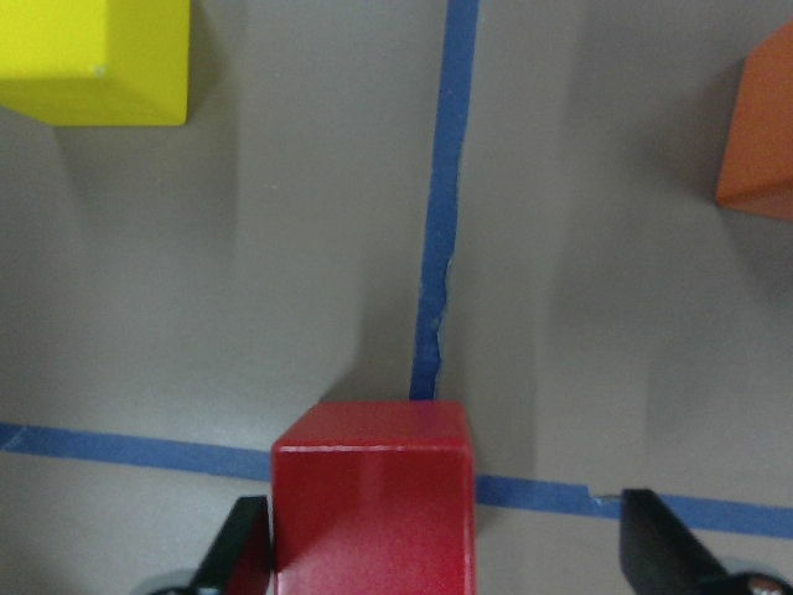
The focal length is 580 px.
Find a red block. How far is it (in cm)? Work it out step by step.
Location: (373, 477)
Endpoints: (274, 498), (473, 498)
Apparent size = 473 - 274 = 199 px
Actual size: about 4.8 cm
Distance = focal length * actual size / apparent size = 580 * 4.8 / 199 = 14.0 cm
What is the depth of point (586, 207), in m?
0.180
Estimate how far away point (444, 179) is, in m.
0.183
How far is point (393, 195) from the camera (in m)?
0.185
